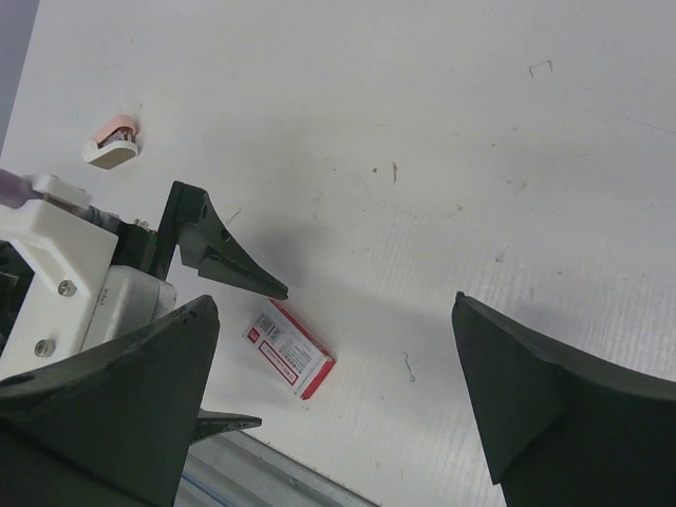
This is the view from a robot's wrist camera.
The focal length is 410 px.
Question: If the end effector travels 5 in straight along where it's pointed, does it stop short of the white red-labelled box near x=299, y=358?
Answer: no

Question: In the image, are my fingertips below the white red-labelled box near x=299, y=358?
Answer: no

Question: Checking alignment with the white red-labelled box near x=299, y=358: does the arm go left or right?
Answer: left

